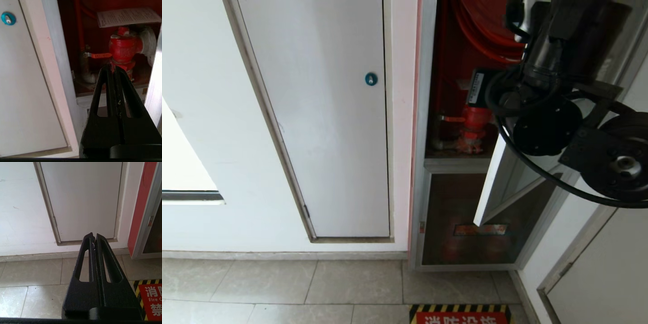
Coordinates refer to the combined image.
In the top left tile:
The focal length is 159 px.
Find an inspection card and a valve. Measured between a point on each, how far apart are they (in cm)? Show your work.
Inspection card: at (129, 16), depth: about 52.4 cm
Valve: at (123, 49), depth: about 57.2 cm
Offset in the image plane: about 10.0 cm
Depth offset = 57.2 - 52.4 = 4.8 cm
Distance = sqrt(offset in the image plane^2 + depth offset^2) = sqrt(10.0^2 + 4.8^2) = 11.1 cm
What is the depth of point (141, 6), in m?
0.609
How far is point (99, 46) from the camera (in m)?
0.688
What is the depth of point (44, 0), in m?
0.387
